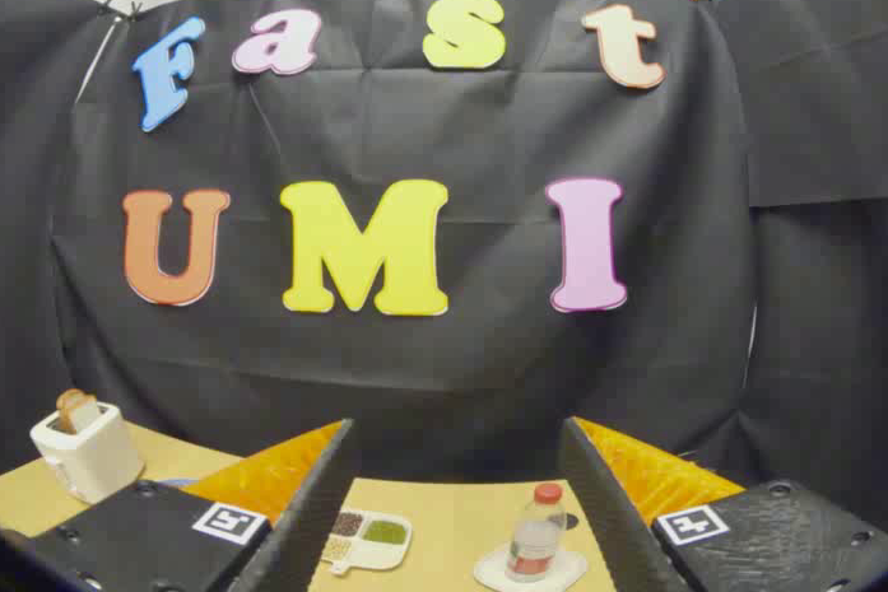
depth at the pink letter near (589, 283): 79 cm
